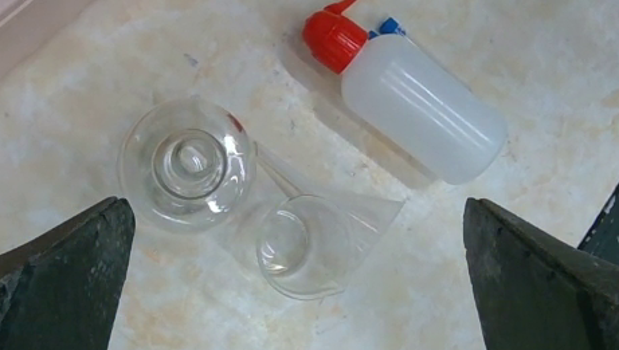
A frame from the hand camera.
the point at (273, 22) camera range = 16 in
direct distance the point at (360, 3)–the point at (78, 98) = 8 in
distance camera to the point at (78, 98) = 14 in
